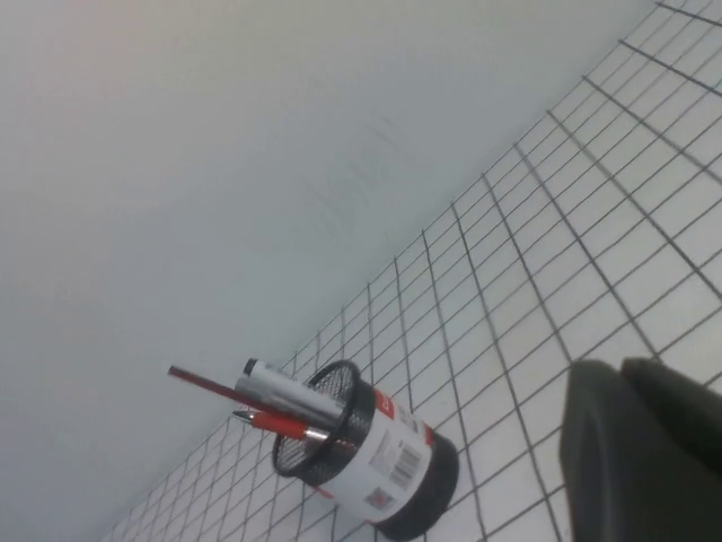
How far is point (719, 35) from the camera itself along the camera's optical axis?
19.35 inches

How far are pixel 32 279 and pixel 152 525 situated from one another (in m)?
0.300

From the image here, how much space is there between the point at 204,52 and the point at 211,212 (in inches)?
5.93

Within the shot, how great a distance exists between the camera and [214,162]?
647 mm

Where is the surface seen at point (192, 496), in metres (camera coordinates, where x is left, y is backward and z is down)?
(0.168, -0.725, 0.230)

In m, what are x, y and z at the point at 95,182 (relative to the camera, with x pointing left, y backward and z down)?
(0.243, -0.652, -0.092)

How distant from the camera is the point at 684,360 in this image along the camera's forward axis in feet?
1.111

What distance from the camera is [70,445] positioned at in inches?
31.14

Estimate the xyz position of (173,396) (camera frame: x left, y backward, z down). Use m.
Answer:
(0.200, -0.767, 0.133)

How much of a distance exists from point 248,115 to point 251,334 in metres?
0.237

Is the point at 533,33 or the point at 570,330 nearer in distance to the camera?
the point at 570,330

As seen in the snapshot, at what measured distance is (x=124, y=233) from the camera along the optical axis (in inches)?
26.63

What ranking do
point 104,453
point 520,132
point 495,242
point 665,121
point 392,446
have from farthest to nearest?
point 104,453 → point 520,132 → point 495,242 → point 665,121 → point 392,446

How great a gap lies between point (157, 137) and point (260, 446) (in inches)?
12.23

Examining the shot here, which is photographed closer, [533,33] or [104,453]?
[533,33]

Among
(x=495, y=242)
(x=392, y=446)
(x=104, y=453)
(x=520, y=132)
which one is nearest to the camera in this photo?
(x=392, y=446)

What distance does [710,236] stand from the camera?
1.248 feet

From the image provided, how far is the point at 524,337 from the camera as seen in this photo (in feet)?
1.475

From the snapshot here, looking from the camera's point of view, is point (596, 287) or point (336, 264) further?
point (336, 264)

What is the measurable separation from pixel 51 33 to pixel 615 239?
19.25 inches

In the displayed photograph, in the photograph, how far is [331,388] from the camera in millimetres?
421

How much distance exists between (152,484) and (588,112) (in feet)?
2.084

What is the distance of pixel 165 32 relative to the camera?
59.4cm
